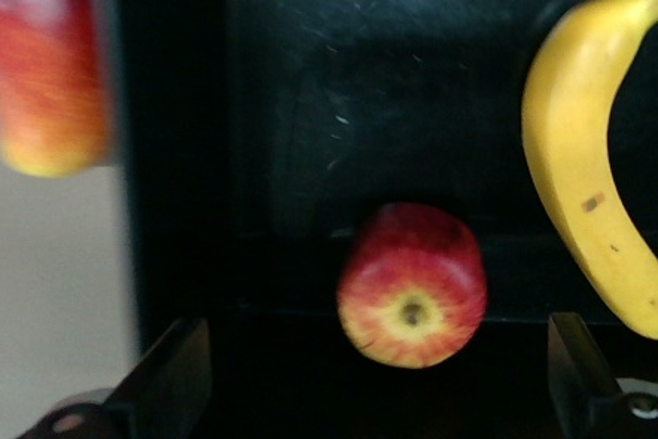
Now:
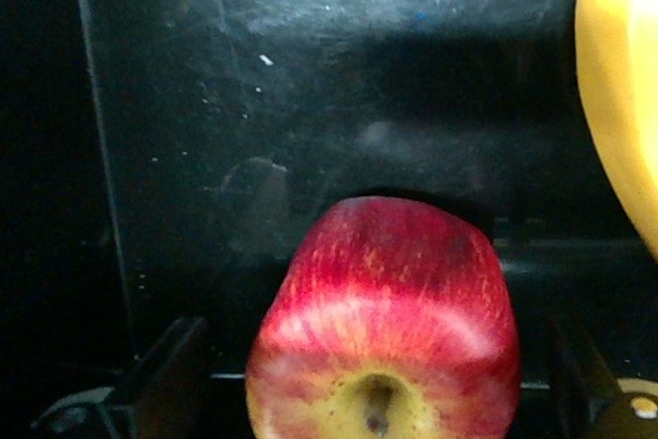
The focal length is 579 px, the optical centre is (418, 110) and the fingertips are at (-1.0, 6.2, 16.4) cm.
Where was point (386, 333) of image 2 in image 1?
[420, 273]
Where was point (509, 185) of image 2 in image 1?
[478, 196]
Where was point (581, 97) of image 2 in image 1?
[524, 150]
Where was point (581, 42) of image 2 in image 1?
[523, 121]
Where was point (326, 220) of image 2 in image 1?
[379, 216]
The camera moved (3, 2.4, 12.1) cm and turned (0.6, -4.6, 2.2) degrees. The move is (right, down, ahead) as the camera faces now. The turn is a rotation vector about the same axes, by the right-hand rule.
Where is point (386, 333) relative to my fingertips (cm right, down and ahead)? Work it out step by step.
Same point in image 1: (420, 273)
Lens distortion: small
With the camera's turn undone = (420, 273) rotated by (-0.6, 4.6, -2.2) degrees = (473, 279)
Shift in x = 473 − 386 = 87 px
Pixels from centre = 473 − 418 = 55 px
Depth = (focal length × move right − pixels from centre × move ahead) / shift = (579 × 3 − 55 × 12.1) / 87 = (1737 − 665.5) / 87 = 1071.5 / 87 = 12.3 cm
Right of the camera = (x − centre x) × depth / focal length = (386 − 418) × 12.3 / 579 = -0.7 cm
Down from the camera = (y − centre y) × depth / focal length = (333 − 110) × 12.3 / 579 = 4.7 cm
Offset = (right, down, depth) − fingertips = (-0.7, 4.7, 12.3) − (-1.0, 6.2, 16.4) = (0.3, -1.5, -4.1) cm
Between the fingers? no
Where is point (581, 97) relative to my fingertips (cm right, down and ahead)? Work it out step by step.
Same point in image 1: (524, 150)
Lens distortion: small
With the camera's turn undone = (524, 150) rotated by (-0.6, 4.6, -2.2) degrees = (575, 152)
Shift in y = 152 − 97 = 55 px
Pixels from centre = 152 − 110 = 42 px
Depth = (focal length × move down − pixels from centre × move ahead) / shift = (579 × 2.4 − 42 × 12.1) / 55 = (1389.6 − 508.2) / 55 = 881.4 / 55 = 16.0 cm
Right of the camera = (x − centre x) × depth / focal length = (581 − 418) × 16.0 / 579 = 4.5 cm
Down from the camera = (y − centre y) × depth / focal length = (97 − 110) × 16.0 / 579 = -0.4 cm
Offset = (right, down, depth) − fingertips = (4.5, -0.4, 16.0) − (-1.0, 6.2, 16.4) = (5.5, -6.6, -0.4) cm
Between the fingers? no
